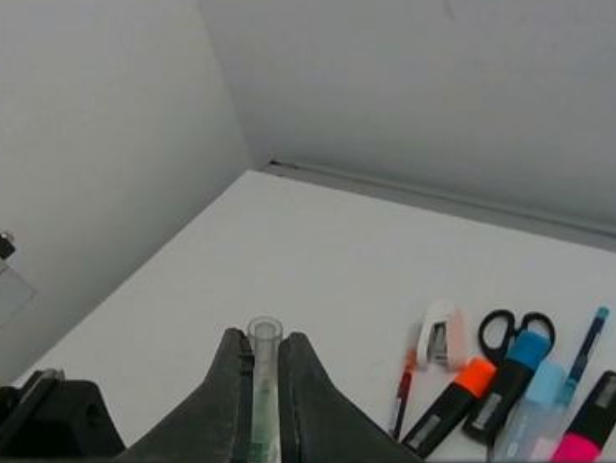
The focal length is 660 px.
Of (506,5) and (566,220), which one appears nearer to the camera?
(506,5)

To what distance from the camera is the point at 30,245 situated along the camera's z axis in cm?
78.1

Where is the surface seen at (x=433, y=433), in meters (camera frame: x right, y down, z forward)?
(0.099, 0.160, 0.518)

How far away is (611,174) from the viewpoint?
26.68 inches

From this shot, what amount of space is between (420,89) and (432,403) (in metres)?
0.372

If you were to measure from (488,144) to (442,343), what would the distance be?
27.5 centimetres

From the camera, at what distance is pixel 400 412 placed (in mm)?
546

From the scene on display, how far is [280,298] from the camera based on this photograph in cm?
69.5

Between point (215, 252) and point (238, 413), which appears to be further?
point (215, 252)

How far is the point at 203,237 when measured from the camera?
2.685 ft

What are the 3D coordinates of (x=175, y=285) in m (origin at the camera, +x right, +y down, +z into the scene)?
(-0.155, 0.063, 0.756)

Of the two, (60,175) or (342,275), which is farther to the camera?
(60,175)

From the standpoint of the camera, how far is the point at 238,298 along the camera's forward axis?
712mm

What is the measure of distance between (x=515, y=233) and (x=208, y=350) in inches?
13.33

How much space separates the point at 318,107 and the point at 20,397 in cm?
72.0

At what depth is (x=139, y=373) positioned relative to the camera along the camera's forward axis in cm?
66.0

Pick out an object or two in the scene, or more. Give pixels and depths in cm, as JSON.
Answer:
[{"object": "blue marker", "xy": [506, 377], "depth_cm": 53.3}, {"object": "orange marker", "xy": [453, 403], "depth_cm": 53.2}, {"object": "pink marker", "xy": [590, 418], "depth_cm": 49.6}, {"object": "red pen", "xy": [405, 383], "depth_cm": 56.5}]

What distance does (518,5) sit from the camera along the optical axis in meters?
0.632
